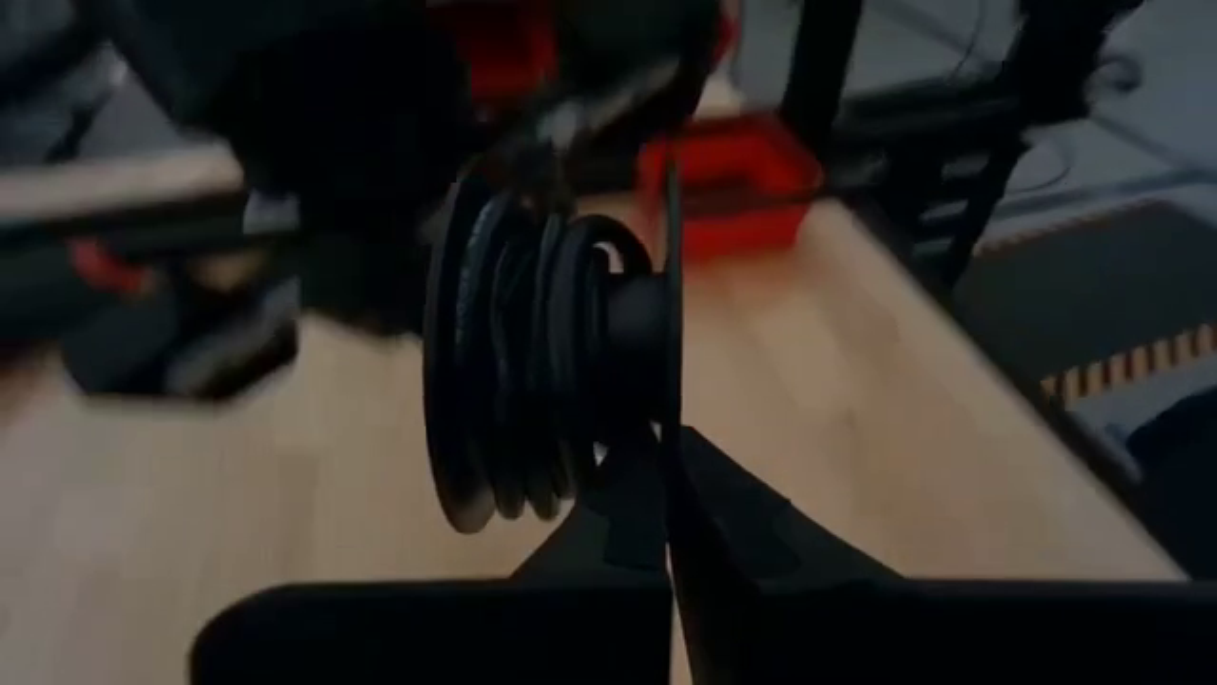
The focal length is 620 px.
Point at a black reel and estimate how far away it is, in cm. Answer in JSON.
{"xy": [552, 320], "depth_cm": 10.7}
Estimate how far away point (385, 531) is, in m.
0.294
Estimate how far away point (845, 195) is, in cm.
48.3
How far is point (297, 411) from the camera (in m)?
0.349
